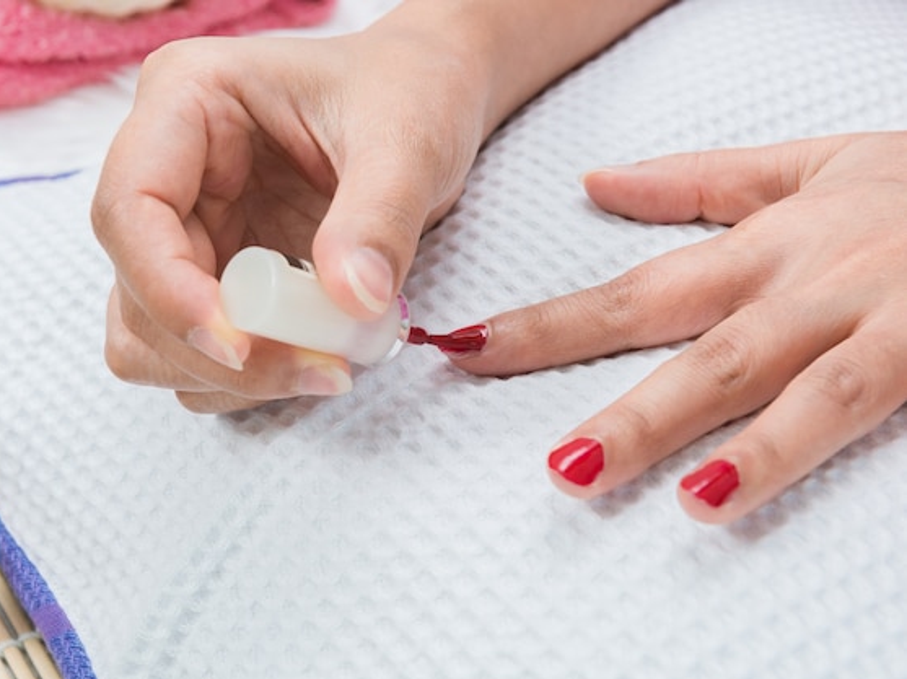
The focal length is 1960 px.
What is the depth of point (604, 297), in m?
0.47
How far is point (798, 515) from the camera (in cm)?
42.8
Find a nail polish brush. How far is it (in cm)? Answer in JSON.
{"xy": [315, 315], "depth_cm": 41.9}
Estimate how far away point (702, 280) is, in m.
0.47
